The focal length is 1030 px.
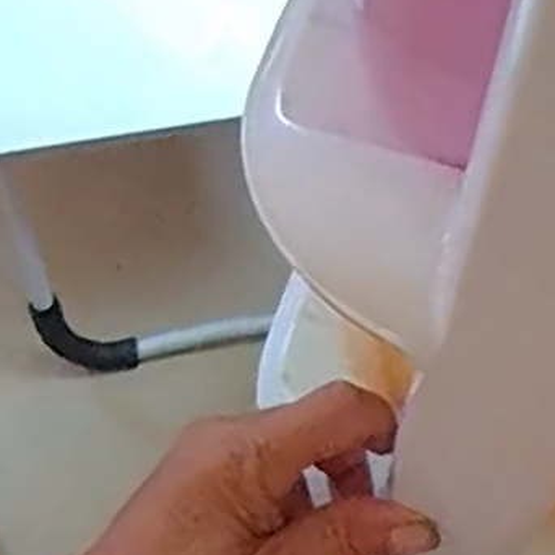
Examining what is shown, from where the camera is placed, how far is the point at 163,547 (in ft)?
1.023

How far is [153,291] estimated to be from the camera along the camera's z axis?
0.987 metres

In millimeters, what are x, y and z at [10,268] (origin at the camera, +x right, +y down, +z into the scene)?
(-246, -8, 937)

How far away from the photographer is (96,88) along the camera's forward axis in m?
0.806

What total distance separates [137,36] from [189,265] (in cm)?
25.2

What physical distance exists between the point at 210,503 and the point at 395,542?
6.1cm

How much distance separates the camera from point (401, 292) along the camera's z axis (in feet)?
0.792

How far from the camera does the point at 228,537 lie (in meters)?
0.315

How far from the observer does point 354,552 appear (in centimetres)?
32.9

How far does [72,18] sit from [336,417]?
0.567 meters

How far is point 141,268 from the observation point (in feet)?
3.223

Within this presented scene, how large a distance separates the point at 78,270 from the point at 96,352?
0.517 feet

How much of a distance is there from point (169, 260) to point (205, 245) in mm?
37

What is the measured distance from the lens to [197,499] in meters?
0.315

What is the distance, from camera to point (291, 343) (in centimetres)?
42.7

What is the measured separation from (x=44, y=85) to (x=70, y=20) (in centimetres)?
6.0

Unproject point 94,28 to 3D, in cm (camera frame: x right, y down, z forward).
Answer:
(-14.7, -20.0, 80.6)

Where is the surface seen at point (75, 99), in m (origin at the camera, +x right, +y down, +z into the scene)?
(-0.159, -0.140, 0.792)
